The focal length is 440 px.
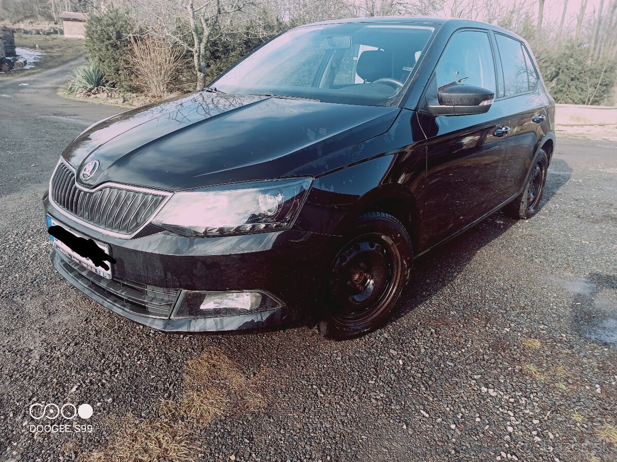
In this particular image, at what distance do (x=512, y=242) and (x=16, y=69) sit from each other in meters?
27.7

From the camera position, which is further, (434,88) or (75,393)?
(434,88)

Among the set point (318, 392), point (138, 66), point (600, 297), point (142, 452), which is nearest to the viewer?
point (142, 452)

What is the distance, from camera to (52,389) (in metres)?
2.02

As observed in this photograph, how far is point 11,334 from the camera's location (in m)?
2.39

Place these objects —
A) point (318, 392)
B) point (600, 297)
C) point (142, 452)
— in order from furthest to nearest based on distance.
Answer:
point (600, 297), point (318, 392), point (142, 452)

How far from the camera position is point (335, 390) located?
2.11 metres

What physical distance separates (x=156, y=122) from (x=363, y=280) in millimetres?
1449

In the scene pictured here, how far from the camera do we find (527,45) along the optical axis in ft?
14.7

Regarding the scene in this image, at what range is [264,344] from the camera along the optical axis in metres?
2.42

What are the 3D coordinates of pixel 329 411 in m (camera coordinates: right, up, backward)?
(0.10, -0.81, -1.98)

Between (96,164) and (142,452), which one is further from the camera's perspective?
(96,164)

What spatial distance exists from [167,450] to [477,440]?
1.28 m

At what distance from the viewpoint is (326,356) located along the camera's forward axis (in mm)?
2342

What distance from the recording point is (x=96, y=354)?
2.27 meters

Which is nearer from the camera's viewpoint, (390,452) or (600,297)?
(390,452)

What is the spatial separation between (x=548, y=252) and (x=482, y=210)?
3.08ft

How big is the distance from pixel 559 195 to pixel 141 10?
14.1 m

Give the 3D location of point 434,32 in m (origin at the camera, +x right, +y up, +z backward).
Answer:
(0.82, 1.29, -2.85)

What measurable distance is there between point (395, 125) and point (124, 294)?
62.8 inches

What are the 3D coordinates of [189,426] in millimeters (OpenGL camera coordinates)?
(-501, -828, -1855)

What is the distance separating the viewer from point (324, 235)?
6.53ft

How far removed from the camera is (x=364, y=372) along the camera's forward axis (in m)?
2.23
